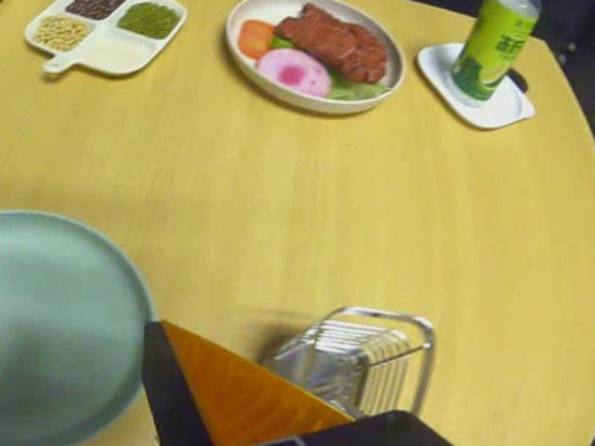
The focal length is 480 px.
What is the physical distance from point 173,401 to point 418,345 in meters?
0.28

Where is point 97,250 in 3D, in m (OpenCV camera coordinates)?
(-0.144, 0.025, 0.329)

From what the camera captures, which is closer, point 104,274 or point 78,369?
point 78,369

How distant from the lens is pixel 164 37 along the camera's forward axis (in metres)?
0.48

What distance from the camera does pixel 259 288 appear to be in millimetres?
367

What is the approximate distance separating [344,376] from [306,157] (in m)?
0.22

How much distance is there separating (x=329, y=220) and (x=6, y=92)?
1.157ft

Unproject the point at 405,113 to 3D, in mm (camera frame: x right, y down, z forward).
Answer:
(125, -125, 508)

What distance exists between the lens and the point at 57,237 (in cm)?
32.6

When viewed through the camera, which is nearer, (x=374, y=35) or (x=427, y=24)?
(x=374, y=35)

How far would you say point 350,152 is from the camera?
46.0 centimetres

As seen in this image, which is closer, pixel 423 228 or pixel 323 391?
pixel 323 391

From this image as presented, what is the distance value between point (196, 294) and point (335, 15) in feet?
1.38

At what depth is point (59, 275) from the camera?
12.62 inches

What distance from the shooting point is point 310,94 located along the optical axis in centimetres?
47.7

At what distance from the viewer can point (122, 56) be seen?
453 mm

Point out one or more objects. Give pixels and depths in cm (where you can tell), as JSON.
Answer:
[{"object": "wire cutlery holder", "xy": [358, 357]}, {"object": "round table", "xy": [439, 244], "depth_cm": 42.8}, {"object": "pale green plate", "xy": [59, 288], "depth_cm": 31.6}, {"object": "green bottle", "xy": [497, 24]}]

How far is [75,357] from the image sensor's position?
0.972ft
